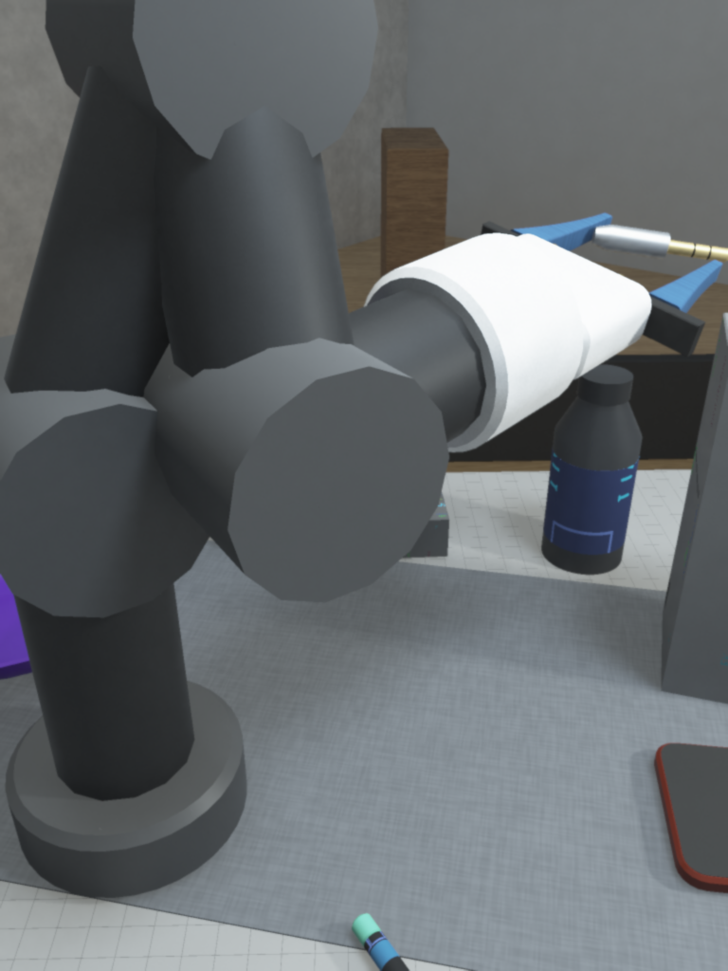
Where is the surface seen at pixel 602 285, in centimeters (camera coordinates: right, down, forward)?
(9.6, -8.0, 35.4)

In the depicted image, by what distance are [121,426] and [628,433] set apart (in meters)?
0.326

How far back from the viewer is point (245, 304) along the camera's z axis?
0.249m

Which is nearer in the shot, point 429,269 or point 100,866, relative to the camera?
point 429,269

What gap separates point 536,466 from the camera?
2.134 metres

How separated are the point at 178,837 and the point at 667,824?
203mm

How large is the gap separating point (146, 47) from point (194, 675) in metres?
0.318

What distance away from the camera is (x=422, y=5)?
3.784m

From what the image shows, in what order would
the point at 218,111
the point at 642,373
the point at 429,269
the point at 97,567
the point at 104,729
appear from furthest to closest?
the point at 642,373
the point at 104,729
the point at 429,269
the point at 97,567
the point at 218,111

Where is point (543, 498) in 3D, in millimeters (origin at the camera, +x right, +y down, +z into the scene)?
(127, 9, 621)

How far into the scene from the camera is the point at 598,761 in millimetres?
407

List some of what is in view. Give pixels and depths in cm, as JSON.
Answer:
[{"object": "plug", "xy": [651, 244], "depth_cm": 41.7}]

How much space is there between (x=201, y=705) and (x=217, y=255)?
21.9 centimetres

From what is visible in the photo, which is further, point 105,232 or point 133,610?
point 133,610

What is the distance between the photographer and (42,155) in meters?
2.696

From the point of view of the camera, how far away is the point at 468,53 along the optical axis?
12.266ft

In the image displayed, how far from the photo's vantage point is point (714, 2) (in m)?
3.103

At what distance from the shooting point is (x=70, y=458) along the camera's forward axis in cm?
25.9
